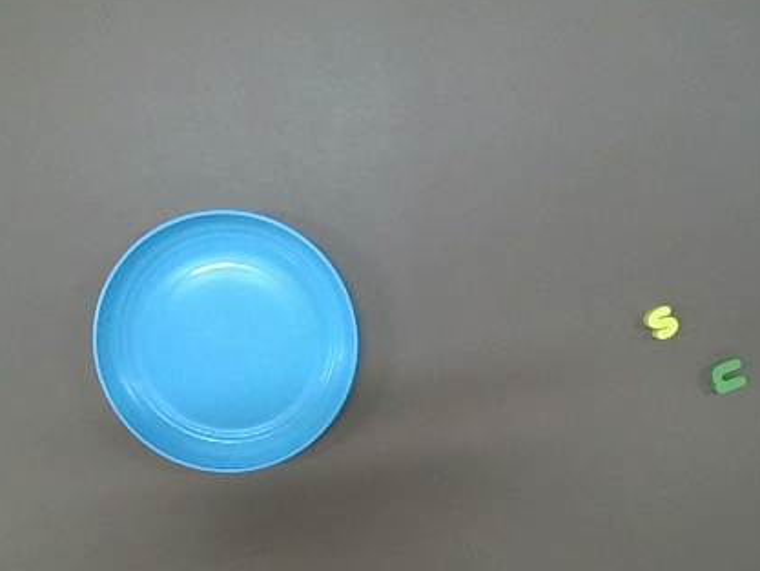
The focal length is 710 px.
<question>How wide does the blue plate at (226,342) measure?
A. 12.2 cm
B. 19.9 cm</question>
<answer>B</answer>
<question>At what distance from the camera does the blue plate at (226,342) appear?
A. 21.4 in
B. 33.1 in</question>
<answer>A</answer>
